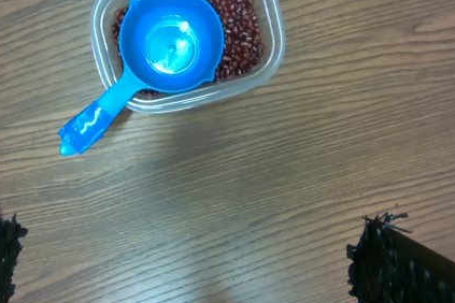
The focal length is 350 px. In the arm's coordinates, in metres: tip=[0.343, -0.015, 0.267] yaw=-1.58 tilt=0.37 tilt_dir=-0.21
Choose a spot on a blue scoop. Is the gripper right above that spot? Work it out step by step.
Blue scoop: at (170, 33)
Where the gripper would land: (171, 129)
Error right in the picture ~ -0.003 m
Error up in the picture ~ 0.092 m
Picture right, in the arm's axes = (cos(yaw), sin(yaw)) = (cos(-1.58), sin(-1.58)) = (-0.009, -1.000)
Picture up, in the arm's axes = (-sin(yaw), cos(yaw)) = (1.000, -0.009)
Move = error right * picture right + error up * picture up = -0.003 * (-0.009, -1.000) + 0.092 * (1.000, -0.009) = (0.092, 0.002) m
Goal = tip + move = (0.343, -0.015) + (0.092, 0.002) = (0.435, -0.013) m
Distance to move = sqrt(0.092**2 + 0.002**2) = 0.092 m
Lined up (within 0.02 m)? 0.092 >= 0.02, so no
